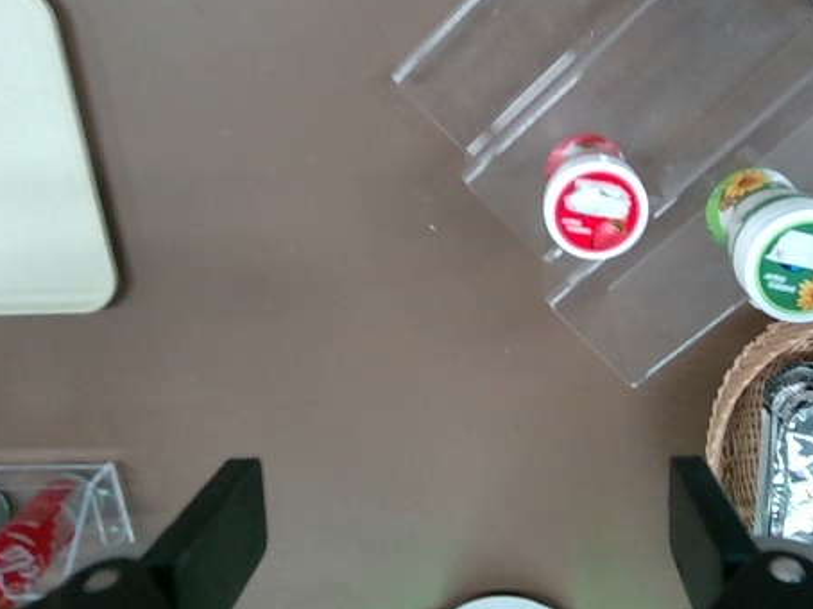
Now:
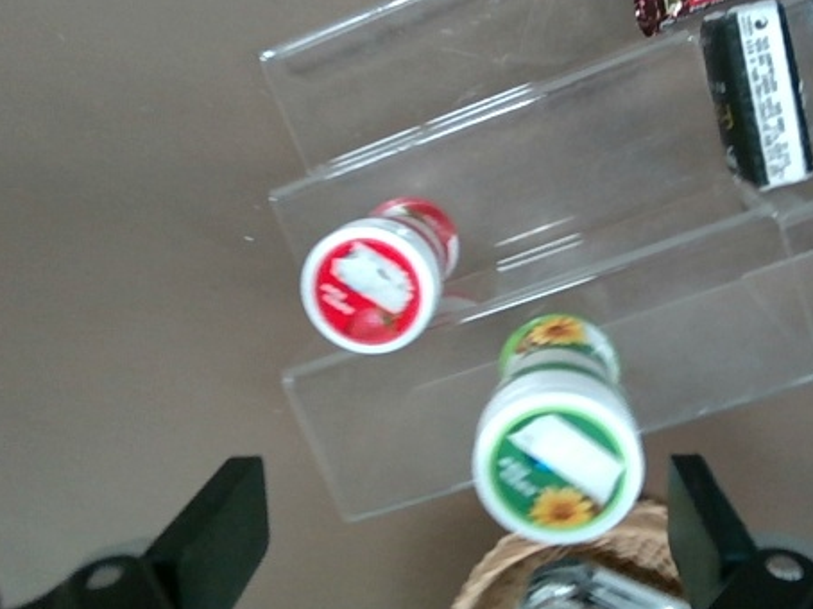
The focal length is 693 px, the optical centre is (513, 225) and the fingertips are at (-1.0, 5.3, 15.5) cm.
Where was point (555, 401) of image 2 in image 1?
[788, 221]
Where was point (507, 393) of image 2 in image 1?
[747, 231]
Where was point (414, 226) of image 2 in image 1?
[603, 151]
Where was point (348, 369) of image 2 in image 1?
[597, 275]
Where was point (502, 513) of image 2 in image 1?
[776, 312]
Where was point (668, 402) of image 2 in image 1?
out of view
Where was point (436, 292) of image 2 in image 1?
[645, 192]
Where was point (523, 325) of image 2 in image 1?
[713, 190]
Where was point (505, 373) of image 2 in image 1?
[727, 225]
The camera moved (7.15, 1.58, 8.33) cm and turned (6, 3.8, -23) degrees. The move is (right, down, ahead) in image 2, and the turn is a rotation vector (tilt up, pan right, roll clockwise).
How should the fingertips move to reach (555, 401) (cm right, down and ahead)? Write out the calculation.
Match in image 1: (788, 221)
Lens distortion: small
Without the rotation = (788, 221) rotated by (-6, -3.8, 23) degrees = (706, 389)
Parallax in x = 706 - 555 = 151 px
Pixels from centre = 706 - 513 = 193 px
Depth = (focal length × move right - pixels from centre × move ahead) / parallax = (693 × 7.15 - 193 × 8.33) / 151 = (4954.95 - 1607.69) / 151 = 3347.26 / 151 = 22.2 cm
Right of the camera = (x - centre x) × depth / focal length = (555 - 513) × 22.2 / 693 = 1.3 cm
Down from the camera = (y - centre y) × depth / focal length = (401 - 225) × 22.2 / 693 = 5.6 cm
From the fingertips = (right, down, depth) - fingertips = (1.3, 5.6, 22.2) - (-1.0, 5.3, 15.5) = (2.3, 0.3, 6.7) cm
Between the fingers? no
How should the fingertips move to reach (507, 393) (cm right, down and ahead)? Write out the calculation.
Match in image 1: (747, 231)
Lens distortion: small
Without the rotation = (747, 231) rotated by (-6, -3.8, 23) degrees = (666, 383)
Parallax in x = 666 - 507 = 159 px
Pixels from centre = 666 - 513 = 153 px
Depth = (focal length × move right - pixels from centre × move ahead) / parallax = (693 × 7.15 - 153 × 8.33) / 159 = (4954.95 - 1274.49) / 159 = 3680.46 / 159 = 23.1 cm
Right of the camera = (x - centre x) × depth / focal length = (507 - 513) × 23.1 / 693 = -0.2 cm
Down from the camera = (y - centre y) × depth / focal length = (393 - 225) × 23.1 / 693 = 5.6 cm
From the fingertips = (right, down, depth) - fingertips = (-0.2, 5.6, 23.1) - (-1.0, 5.3, 15.5) = (0.8, 0.3, 7.6) cm
Between the fingers? no
